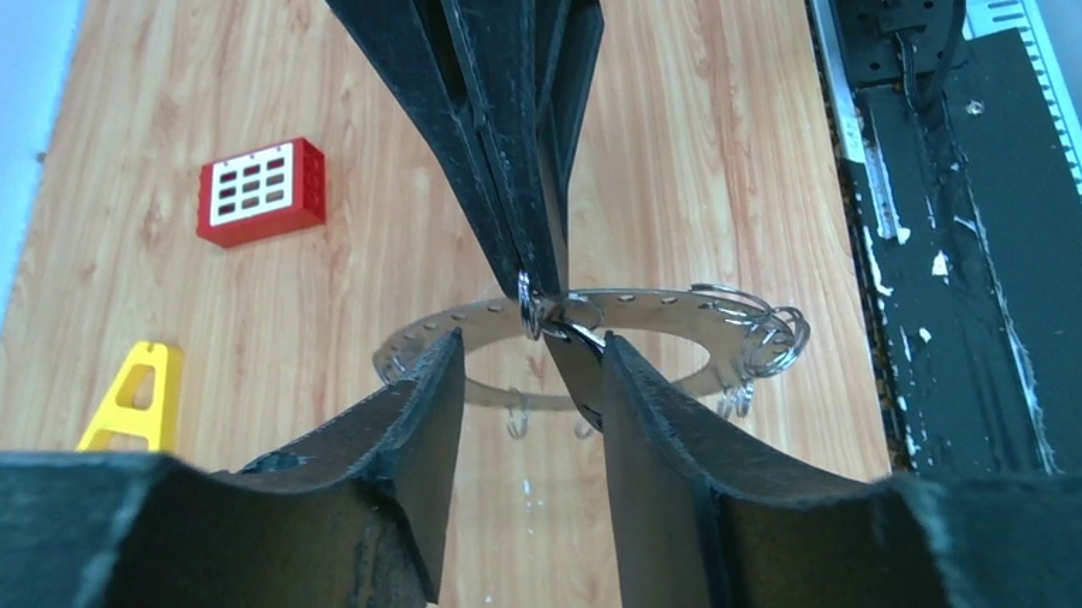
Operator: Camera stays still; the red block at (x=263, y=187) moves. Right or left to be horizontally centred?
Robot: Right
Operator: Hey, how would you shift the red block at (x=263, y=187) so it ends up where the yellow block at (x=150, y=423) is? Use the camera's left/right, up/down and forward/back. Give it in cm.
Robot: Left: 7.9 cm; down: 18.0 cm; back: 1.6 cm
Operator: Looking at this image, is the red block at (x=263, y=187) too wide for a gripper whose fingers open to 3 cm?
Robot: Yep
